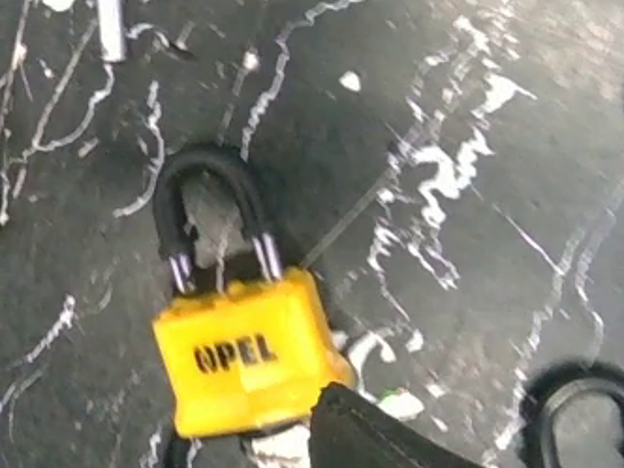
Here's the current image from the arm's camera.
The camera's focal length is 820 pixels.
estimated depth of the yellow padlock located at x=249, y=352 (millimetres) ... 216
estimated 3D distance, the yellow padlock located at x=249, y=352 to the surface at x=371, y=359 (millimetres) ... 44
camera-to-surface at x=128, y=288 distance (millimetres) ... 241
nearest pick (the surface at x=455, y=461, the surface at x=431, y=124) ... surface at x=455, y=461
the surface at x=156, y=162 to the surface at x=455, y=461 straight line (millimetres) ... 147
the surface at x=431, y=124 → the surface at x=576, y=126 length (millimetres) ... 35
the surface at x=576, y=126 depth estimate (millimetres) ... 229
